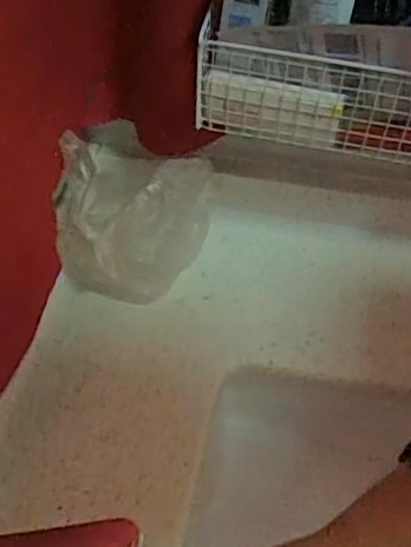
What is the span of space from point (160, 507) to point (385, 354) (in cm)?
22.9

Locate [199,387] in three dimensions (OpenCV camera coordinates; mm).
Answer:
(-5, 94, 579)

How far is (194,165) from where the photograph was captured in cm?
58.5

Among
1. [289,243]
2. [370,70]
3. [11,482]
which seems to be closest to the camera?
[370,70]

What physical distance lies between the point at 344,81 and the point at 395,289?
10.44 inches

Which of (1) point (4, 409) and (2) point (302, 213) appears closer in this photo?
(1) point (4, 409)

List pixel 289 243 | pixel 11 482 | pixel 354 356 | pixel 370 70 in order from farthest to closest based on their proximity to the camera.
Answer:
pixel 289 243
pixel 354 356
pixel 11 482
pixel 370 70

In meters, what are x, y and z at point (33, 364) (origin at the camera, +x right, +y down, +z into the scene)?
(-0.145, 0.075, 0.585)

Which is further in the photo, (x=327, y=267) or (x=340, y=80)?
(x=327, y=267)

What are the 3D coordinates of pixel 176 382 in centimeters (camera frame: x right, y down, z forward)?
(-2.4, 9.0, 58.0)

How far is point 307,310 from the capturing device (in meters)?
0.624

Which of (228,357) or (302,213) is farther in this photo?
(302,213)

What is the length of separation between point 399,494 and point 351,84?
0.922ft

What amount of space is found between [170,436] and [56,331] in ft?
0.459

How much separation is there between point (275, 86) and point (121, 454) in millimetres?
313

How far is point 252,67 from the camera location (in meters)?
0.442

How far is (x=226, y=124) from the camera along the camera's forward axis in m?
0.488

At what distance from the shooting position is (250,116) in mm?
475

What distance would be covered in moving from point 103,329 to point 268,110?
257mm

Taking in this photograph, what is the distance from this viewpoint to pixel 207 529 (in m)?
0.628

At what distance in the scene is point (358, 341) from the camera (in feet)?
1.982

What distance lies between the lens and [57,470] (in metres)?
0.546

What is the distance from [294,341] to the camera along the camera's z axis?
23.90 inches
